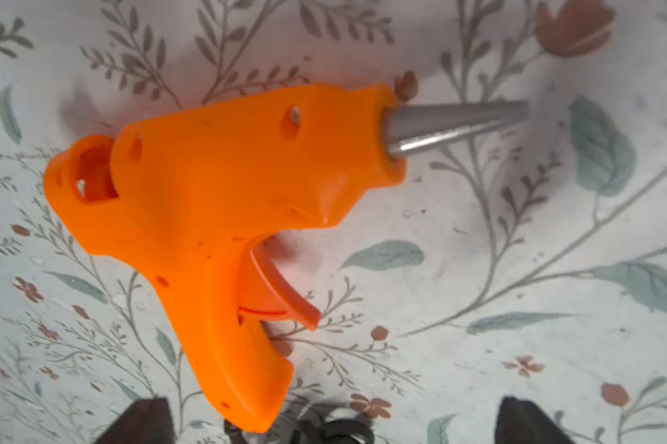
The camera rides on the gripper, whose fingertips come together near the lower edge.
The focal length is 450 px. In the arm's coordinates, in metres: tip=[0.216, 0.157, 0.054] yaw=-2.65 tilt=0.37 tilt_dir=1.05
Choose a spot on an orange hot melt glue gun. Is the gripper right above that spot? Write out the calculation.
Orange hot melt glue gun: at (172, 197)
Spot straight below the gripper: (389, 252)
Offset right in the picture ≈ -0.048 m
Offset up in the picture ≈ 0.028 m
Picture right, in the arm's axes = (cos(yaw), sin(yaw)) = (cos(-2.65), sin(-2.65)) = (-0.882, -0.472)
Picture up, in the arm's axes = (-sin(yaw), cos(yaw)) = (0.472, -0.882)
Move = offset right × picture right + offset up × picture up = -0.048 × (-0.882, -0.472) + 0.028 × (0.472, -0.882) = (0.056, -0.002) m
Goal = tip + move = (0.216, 0.157) + (0.056, -0.002) = (0.272, 0.155) m
Distance to move = √(0.056² + (-0.002)²) = 0.056 m
Lined up (within 0.02 m)? 0.056 ≥ 0.02, so no
